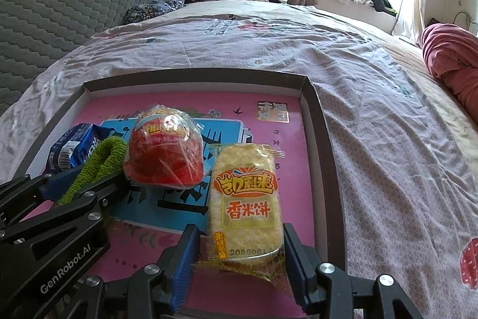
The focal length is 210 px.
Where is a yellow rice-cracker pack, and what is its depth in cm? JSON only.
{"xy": [244, 242], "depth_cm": 9.7}
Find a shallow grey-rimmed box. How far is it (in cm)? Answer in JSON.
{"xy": [327, 210], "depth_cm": 12.4}
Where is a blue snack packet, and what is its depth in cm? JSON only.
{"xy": [70, 151], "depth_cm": 14.0}
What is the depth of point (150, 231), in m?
0.130
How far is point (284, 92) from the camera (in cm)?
21.3
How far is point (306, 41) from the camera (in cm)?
33.5
